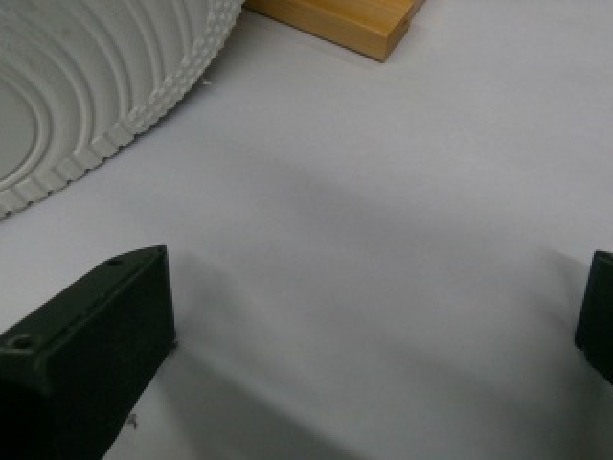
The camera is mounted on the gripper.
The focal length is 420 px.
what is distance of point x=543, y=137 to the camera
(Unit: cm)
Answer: ~11.7cm
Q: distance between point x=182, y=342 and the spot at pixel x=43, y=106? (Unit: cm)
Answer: ~6.5cm
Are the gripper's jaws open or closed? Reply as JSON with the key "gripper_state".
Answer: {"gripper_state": "open"}
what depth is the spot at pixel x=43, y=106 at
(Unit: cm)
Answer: ~10.2cm
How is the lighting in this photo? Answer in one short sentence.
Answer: The lighting is rather dim, with soft shadows on the pale surface.
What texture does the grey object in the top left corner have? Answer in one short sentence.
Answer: It has raised curved ridges and a notched, bumpy rim.
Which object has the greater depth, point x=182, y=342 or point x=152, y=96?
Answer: point x=152, y=96
